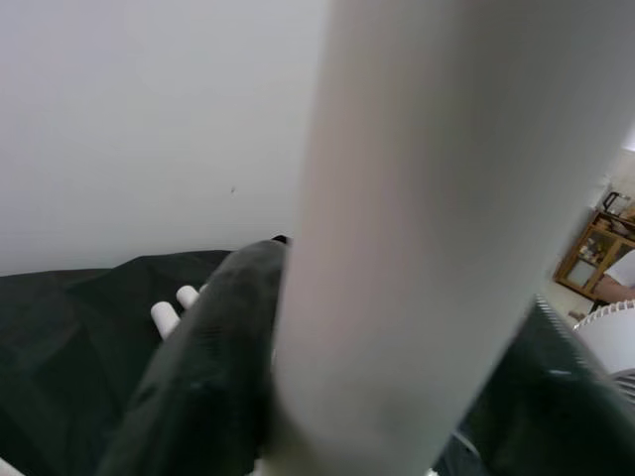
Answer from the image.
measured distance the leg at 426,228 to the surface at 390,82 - 2 centimeters
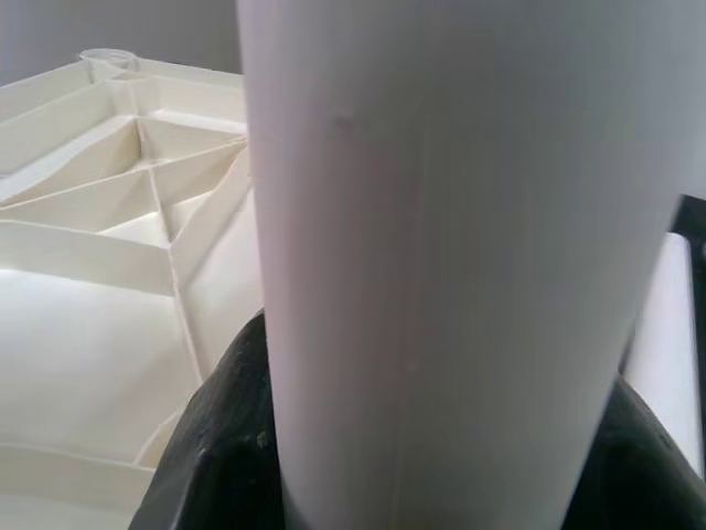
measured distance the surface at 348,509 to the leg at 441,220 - 4 centimeters
